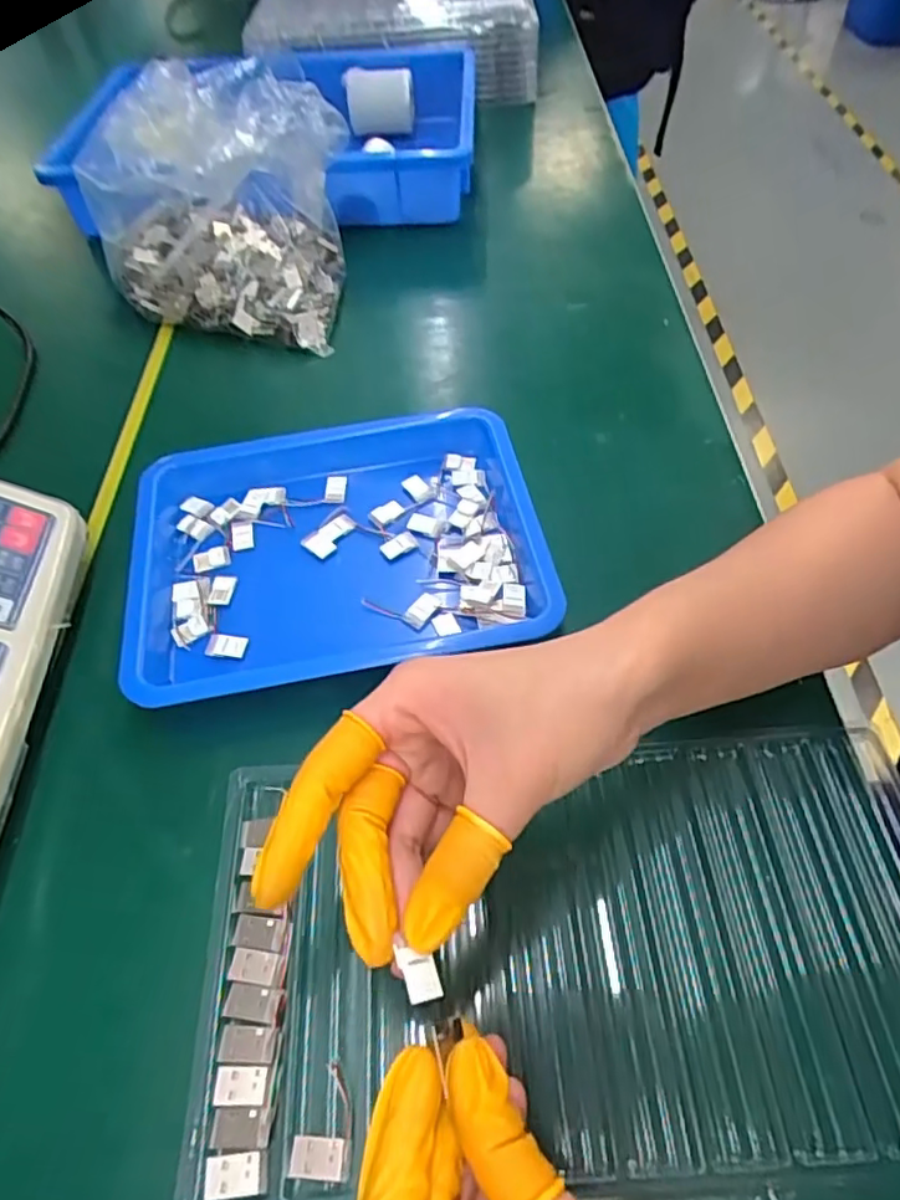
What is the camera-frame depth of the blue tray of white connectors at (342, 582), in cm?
39.2
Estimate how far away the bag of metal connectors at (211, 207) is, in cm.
52.4
